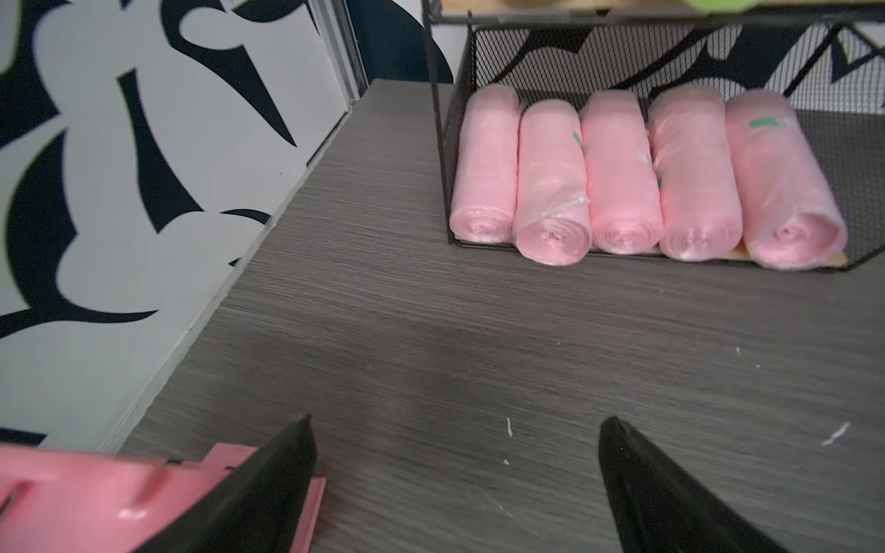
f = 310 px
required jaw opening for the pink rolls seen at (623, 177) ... 0.048 m
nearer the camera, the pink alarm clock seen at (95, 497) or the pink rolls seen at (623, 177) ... the pink alarm clock
